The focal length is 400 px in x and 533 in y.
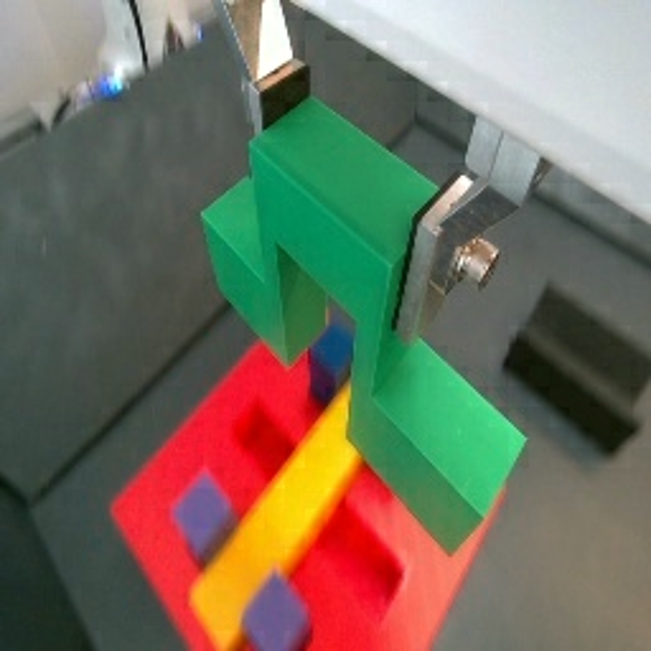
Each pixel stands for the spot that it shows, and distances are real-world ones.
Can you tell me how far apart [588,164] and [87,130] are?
0.439 meters

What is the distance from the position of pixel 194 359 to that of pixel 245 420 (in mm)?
117

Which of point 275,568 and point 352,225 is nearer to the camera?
point 352,225

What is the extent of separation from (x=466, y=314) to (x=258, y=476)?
286mm

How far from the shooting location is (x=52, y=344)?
1.240ft

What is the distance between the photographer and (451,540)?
0.552 ft

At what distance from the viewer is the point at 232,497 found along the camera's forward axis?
0.322 meters

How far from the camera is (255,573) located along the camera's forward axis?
0.887 feet

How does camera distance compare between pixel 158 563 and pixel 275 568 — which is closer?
pixel 275 568

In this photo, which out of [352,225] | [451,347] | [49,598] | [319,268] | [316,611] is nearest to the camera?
[352,225]

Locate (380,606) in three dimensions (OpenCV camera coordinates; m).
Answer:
(0.048, 0.161, 0.305)

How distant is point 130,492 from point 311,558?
0.502 ft

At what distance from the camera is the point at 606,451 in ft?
1.274

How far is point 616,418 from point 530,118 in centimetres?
39.3

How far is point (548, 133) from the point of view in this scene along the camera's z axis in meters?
0.063

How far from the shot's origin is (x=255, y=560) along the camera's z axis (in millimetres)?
274

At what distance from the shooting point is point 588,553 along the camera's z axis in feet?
1.145

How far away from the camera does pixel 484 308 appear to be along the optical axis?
1.554 feet

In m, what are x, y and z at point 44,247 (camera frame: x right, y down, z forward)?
(-0.258, -0.057, 0.372)

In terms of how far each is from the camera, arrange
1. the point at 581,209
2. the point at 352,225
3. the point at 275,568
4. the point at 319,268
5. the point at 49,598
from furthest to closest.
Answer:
1. the point at 581,209
2. the point at 49,598
3. the point at 275,568
4. the point at 319,268
5. the point at 352,225

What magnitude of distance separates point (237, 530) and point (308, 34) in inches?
18.24

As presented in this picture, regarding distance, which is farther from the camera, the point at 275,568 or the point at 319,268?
the point at 275,568

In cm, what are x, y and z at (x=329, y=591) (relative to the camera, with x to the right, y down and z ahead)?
(0.8, 14.5, 29.1)
